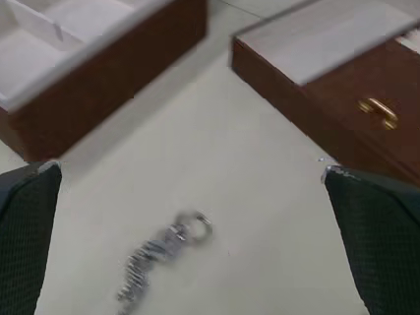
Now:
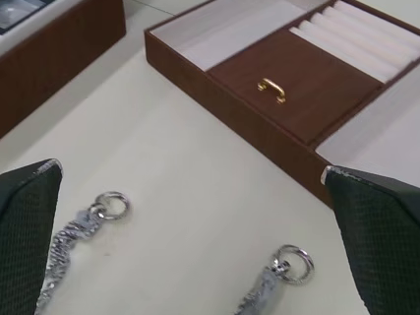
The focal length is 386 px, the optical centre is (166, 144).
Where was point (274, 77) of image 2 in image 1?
[382, 97]
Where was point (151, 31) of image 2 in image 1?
[239, 37]
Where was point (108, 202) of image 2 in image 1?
[189, 223]
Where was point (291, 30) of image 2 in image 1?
[398, 40]
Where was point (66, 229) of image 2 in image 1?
[144, 249]
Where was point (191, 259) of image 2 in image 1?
[278, 297]
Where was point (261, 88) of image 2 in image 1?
[365, 109]
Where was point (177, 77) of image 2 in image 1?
[265, 88]
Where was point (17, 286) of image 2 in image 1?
on the gripper
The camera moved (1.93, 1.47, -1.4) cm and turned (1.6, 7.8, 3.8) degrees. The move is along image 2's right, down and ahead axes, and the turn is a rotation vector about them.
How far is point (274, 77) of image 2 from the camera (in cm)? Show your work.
Same point in image 1: (382, 97)
Lens distortion: small
Corrected for the turn = (382, 97) rotated by (-1.6, -7.8, -3.8) degrees = (314, 99)
Disparity in x = 314 - 274 = 40 px
Pixels from centre = 314 - 166 = 148 px
Depth = (focal length * move right - pixels from centre * move ahead) / disparity = (386 * 1.93 - 148 * (-1.4)) / 40 = (744.98 - (-207.2)) / 40 = 952.18 / 40 = 23.8 cm
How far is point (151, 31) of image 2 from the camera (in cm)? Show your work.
Same point in image 1: (239, 37)
Lens distortion: small
Corrected for the turn = (239, 37) rotated by (-1.6, -7.8, -3.8) degrees = (179, 47)
Disparity in x = 179 - 151 = 28 px
Pixels from centre = 179 - 166 = 13 px
Depth = (focal length * move right - pixels from centre * move ahead) / disparity = (386 * 1.93 - 13 * (-1.4)) / 28 = (744.98 - (-18.2)) / 28 = 763.18 / 28 = 27.3 cm
